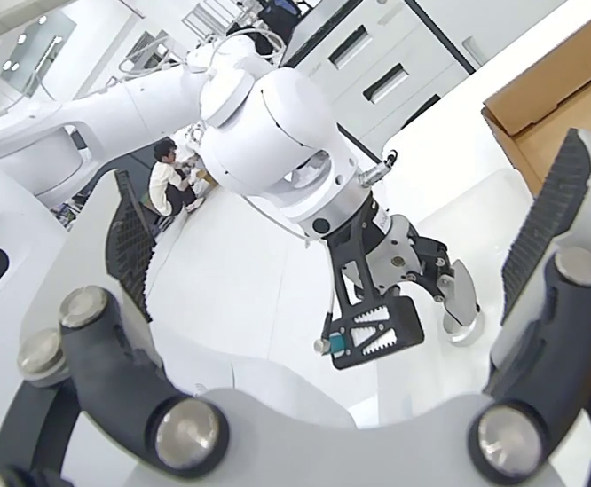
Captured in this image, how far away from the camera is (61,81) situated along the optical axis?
5.811m

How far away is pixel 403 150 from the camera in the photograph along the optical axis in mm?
804

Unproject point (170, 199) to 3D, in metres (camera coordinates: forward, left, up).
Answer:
(5.160, 1.483, 0.531)

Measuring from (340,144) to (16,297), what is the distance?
294 millimetres

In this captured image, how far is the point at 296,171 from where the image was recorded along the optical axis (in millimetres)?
355

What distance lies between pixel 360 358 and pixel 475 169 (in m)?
0.396

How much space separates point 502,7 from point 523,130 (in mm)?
495

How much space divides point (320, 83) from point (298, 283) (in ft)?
5.138

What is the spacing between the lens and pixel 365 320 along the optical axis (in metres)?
0.314

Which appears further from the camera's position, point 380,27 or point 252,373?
point 380,27

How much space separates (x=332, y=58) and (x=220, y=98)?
71.0 cm

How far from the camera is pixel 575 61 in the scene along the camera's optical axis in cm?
47.1

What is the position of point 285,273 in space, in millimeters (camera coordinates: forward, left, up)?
(2640, 87, -165)

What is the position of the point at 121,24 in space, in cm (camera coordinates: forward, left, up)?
(559.0, 244.1, 293.5)

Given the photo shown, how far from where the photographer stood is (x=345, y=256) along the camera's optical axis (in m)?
0.342

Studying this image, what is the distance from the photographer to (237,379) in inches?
20.90

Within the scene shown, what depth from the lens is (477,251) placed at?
20.06 inches

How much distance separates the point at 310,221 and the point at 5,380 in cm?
25.7

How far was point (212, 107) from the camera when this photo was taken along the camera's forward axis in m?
0.336
